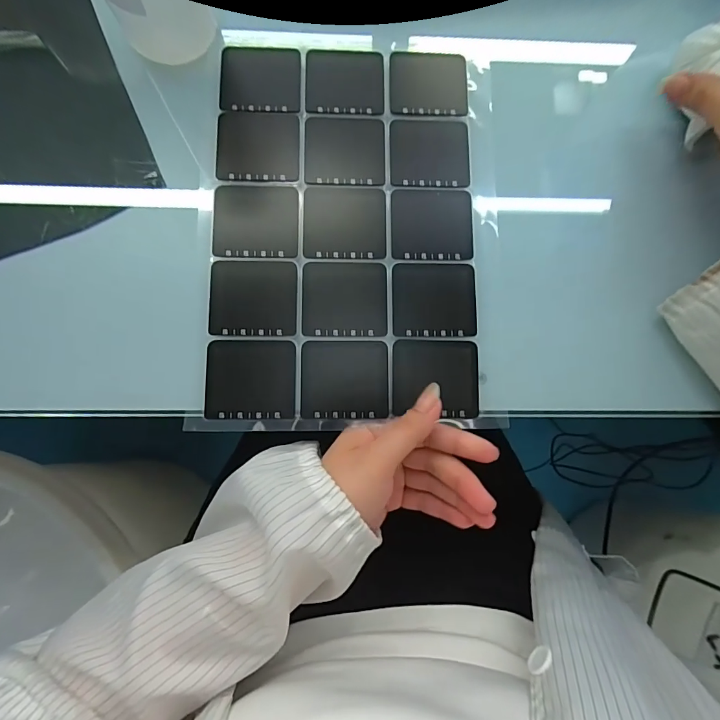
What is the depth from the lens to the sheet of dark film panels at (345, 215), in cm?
27.2
